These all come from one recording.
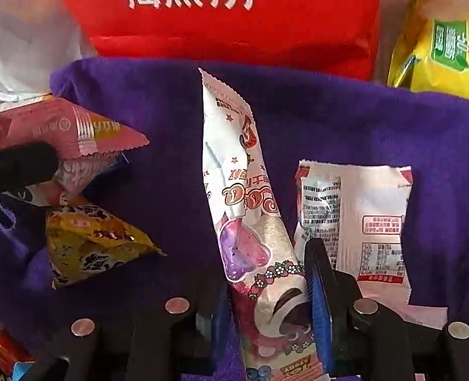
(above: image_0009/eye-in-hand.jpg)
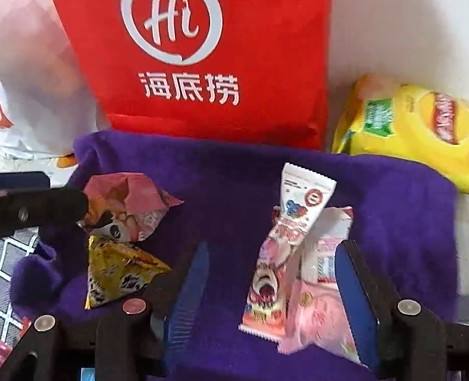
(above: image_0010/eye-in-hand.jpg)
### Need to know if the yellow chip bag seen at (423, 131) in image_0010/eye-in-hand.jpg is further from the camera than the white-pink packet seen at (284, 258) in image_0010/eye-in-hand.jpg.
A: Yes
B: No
A: Yes

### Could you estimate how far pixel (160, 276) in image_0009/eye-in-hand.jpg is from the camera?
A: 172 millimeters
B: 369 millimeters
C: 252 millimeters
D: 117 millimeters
A: 172 millimeters

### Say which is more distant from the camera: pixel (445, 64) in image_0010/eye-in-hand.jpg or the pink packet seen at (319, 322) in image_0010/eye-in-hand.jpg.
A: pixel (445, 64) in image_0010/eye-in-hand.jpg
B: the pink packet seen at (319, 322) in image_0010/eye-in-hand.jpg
A: pixel (445, 64) in image_0010/eye-in-hand.jpg

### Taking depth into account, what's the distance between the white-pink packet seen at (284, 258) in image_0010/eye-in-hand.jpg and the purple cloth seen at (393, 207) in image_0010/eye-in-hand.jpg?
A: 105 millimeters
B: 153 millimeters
A: 105 millimeters

